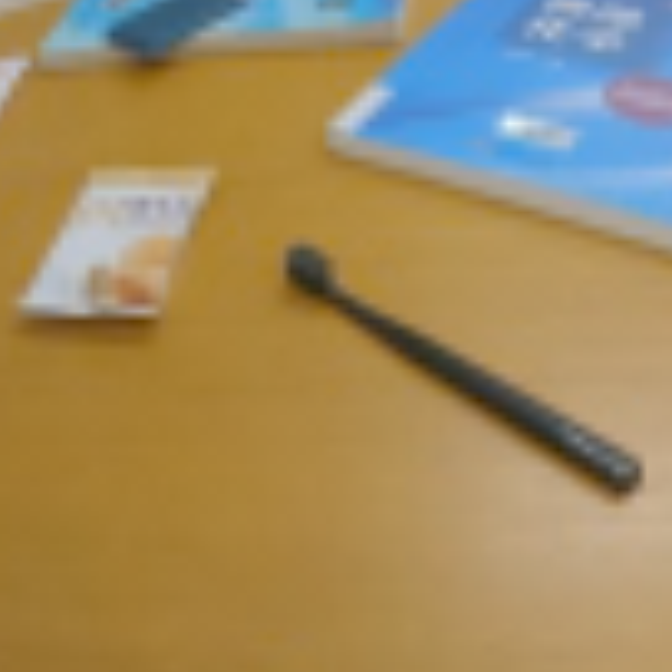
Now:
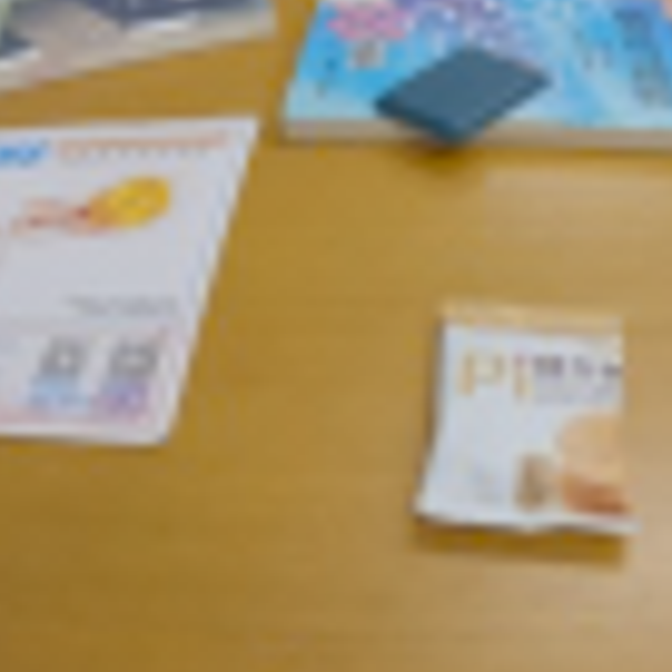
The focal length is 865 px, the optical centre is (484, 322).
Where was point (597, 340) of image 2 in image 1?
[188, 186]
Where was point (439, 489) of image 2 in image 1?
[37, 291]
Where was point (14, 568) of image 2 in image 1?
out of view
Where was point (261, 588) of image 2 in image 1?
out of view
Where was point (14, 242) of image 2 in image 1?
out of view
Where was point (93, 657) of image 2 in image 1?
out of view
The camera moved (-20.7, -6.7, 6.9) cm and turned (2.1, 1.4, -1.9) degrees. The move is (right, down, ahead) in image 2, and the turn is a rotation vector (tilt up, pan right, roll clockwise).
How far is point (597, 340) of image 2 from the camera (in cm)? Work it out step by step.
Match in image 1: (188, 186)
Lens distortion: too large to triangulate
Estimated depth ≈ 35.2 cm
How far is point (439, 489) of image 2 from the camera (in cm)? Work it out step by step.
Match in image 1: (37, 291)
Lens distortion: too large to triangulate
Estimated depth ≈ 30.0 cm
